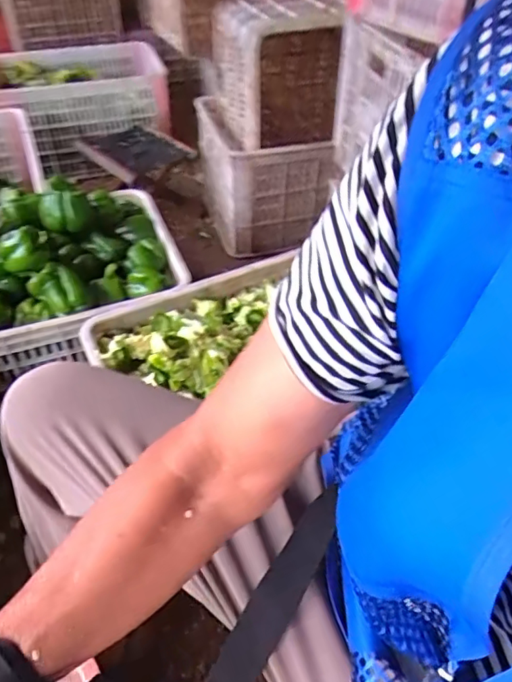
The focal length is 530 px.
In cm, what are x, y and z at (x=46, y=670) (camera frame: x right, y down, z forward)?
(-11.5, 18.1, 29.3)

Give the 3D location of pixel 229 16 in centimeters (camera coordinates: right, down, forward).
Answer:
(-6.1, -76.7, 125.9)

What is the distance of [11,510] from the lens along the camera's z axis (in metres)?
0.882

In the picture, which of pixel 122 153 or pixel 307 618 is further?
pixel 122 153

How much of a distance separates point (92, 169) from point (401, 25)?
3.493 ft

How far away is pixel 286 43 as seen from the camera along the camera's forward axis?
1365 mm

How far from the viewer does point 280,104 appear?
4.721 ft

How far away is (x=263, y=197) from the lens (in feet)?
4.287

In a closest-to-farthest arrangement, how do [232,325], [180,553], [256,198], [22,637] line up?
[22,637] < [180,553] < [232,325] < [256,198]

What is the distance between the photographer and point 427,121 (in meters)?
0.212

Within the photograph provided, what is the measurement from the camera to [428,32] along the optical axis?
83.7cm

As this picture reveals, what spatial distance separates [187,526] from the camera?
33.2 centimetres

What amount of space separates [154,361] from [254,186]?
694mm

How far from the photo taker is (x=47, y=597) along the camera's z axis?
301mm

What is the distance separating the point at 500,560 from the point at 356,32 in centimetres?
106.4

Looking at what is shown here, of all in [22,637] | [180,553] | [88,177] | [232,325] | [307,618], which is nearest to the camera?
[22,637]

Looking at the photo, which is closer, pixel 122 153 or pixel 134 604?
pixel 134 604

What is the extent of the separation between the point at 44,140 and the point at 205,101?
1.701 feet

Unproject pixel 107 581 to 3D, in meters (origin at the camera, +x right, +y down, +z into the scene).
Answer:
(-0.085, 0.138, 0.305)

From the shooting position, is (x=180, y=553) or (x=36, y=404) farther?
(x=36, y=404)

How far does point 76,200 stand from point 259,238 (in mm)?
549

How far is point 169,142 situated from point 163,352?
3.031ft

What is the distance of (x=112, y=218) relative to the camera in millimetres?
984
